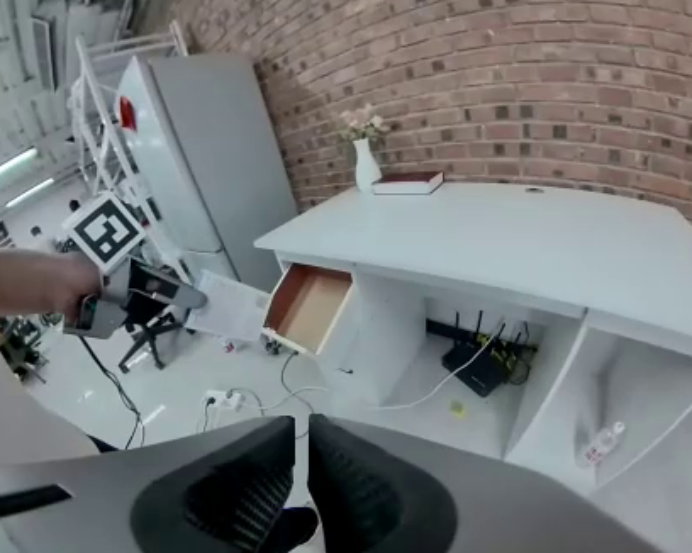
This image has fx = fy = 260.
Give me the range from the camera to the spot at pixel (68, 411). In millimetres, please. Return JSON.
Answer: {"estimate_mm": 1103}
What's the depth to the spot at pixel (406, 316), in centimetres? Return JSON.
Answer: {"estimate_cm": 108.6}
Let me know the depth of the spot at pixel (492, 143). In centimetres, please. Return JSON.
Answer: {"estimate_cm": 83.7}
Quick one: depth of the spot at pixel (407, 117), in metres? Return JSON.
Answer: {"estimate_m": 0.946}
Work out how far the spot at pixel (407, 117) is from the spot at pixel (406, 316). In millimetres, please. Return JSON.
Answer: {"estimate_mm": 804}
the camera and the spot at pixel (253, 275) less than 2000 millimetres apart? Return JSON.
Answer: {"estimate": true}
